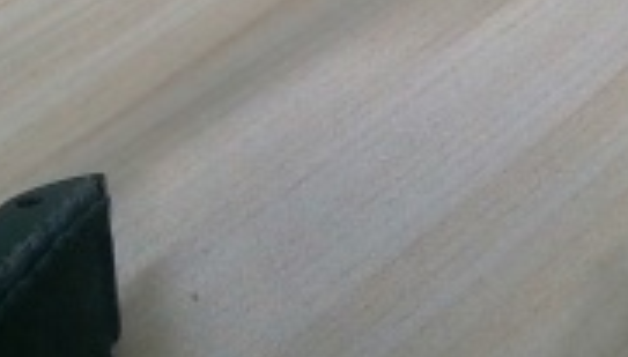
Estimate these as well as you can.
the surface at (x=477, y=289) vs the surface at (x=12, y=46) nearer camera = The surface at (x=477, y=289)
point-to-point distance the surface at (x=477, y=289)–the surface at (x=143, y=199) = 5.2 cm
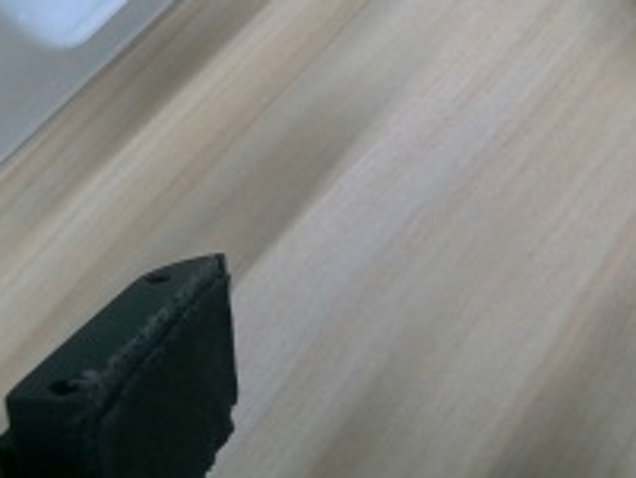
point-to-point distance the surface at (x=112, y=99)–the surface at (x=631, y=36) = 12.7 cm
